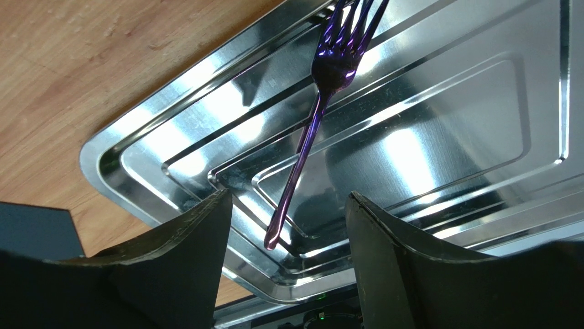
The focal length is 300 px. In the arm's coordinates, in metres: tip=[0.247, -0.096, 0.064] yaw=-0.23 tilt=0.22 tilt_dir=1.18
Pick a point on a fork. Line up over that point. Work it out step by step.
Fork: pixel (343, 44)
Where the gripper would land: (284, 141)
Gap right in the picture: about 0.031 m
Gap up in the picture: about 0.062 m
Picture right, in the arm's axes = (cos(yaw), sin(yaw)) = (cos(-0.23), sin(-0.23)) = (0.974, -0.228)
Picture up, in the arm's axes = (-sin(yaw), cos(yaw)) = (0.228, 0.974)
Move = gap right * picture right + gap up * picture up = 0.031 * (0.974, -0.228) + 0.062 * (0.228, 0.974) = (0.044, 0.053) m
Goal = tip + move = (0.247, -0.096) + (0.044, 0.053) = (0.291, -0.043) m
Distance to move = sqrt(0.044^2 + 0.053^2) = 0.069 m
Lined up to begin with (within 0.02 m)? 0.069 >= 0.02, so no
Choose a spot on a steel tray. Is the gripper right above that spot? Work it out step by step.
Steel tray: pixel (447, 137)
Where the gripper would land: (284, 141)
Gap right in the picture: about 0.107 m
Gap up in the picture: about -0.001 m
Picture right, in the arm's axes = (cos(yaw), sin(yaw)) = (cos(-0.23), sin(-0.23)) = (0.974, -0.228)
Picture up, in the arm's axes = (-sin(yaw), cos(yaw)) = (0.228, 0.974)
Move = gap right * picture right + gap up * picture up = 0.107 * (0.974, -0.228) + (-0.001) * (0.228, 0.974) = (0.104, -0.025) m
Goal = tip + move = (0.247, -0.096) + (0.104, -0.025) = (0.351, -0.121) m
Distance to move = sqrt(0.104^2 + (-0.025)^2) = 0.107 m
Lined up (within 0.02 m)? 0.107 >= 0.02, so no
